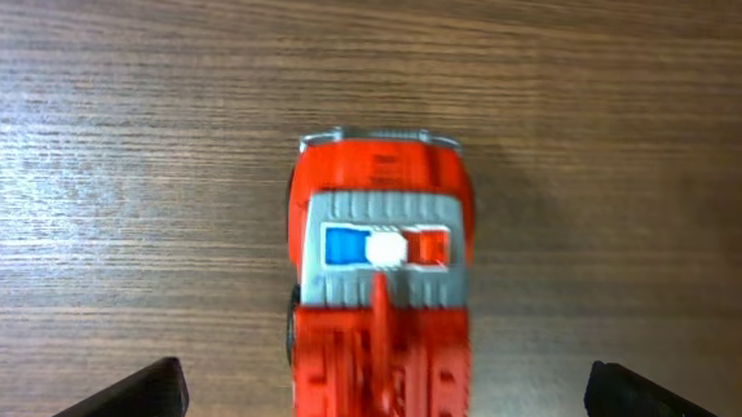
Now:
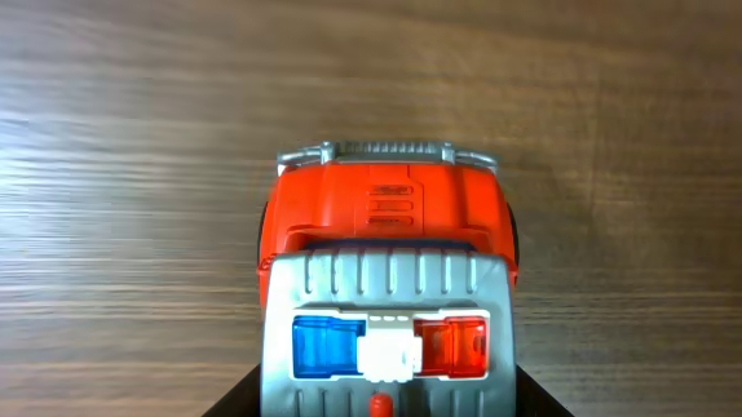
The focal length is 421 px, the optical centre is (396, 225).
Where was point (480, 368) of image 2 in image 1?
moved
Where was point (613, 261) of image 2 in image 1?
[560, 222]
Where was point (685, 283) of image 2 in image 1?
[631, 243]
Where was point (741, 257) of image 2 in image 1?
[684, 219]
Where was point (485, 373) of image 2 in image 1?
moved
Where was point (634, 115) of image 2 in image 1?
[574, 88]
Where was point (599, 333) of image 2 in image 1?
[549, 289]
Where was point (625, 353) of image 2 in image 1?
[574, 308]
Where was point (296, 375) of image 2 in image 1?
moved
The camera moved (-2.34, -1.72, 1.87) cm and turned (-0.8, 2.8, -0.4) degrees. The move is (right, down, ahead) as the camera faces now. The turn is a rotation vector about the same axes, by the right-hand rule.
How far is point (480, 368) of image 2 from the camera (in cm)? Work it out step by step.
In image 1: it moved, so can't triangulate
Depth ≈ 6.9 cm
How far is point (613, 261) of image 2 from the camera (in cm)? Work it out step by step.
In image 1: (560, 222)
Lens distortion: small
Without the rotation = (560, 222) rotated by (0.8, -2.8, 0.4) degrees = (537, 217)
Shift in x = 537 - 613 = -76 px
Pixels from centre = 537 - 396 = 141 px
Depth = (focal length × move right - pixels from centre × move ahead) / shift = (421 × (-2.34) - 141 × 1.87) / (-76) = (-985.14 - 263.67) / (-76) = -1248.81 / (-76) = 16.4 cm
